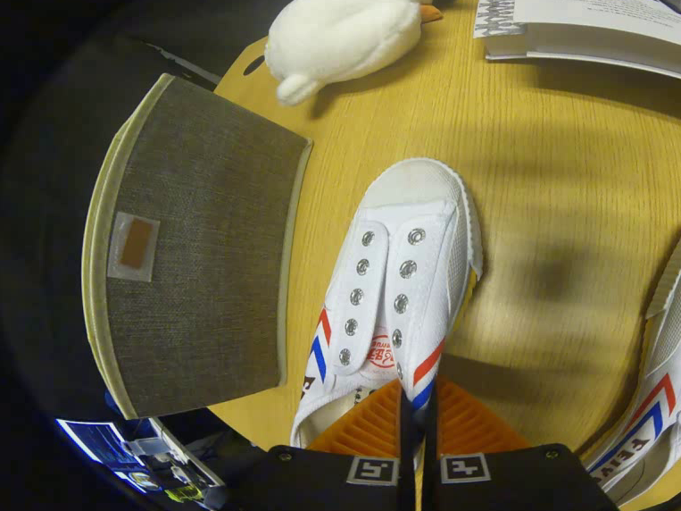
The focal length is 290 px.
the table at pixel (598, 164) distance from viewpoint: 13 cm
distance camera to point (336, 230): 25 cm
point (249, 200) camera depth: 23 cm
the storage box at pixel (196, 245) camera range: 19 cm
range to point (444, 238): 12 cm
